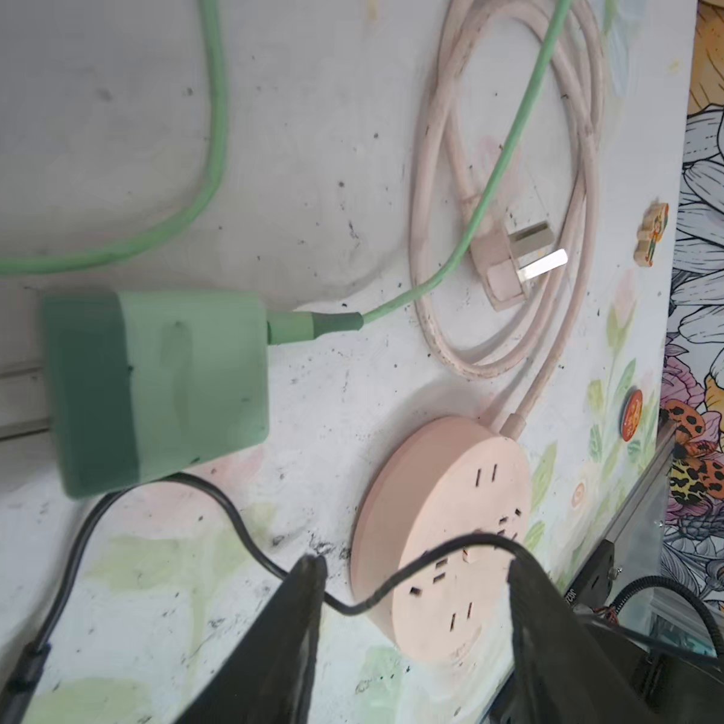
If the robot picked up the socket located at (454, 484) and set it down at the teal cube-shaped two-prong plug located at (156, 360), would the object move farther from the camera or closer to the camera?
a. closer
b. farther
a.

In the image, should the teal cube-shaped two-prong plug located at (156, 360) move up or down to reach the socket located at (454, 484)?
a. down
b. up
a.

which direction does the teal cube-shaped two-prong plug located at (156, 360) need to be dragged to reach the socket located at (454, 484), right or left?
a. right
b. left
a.

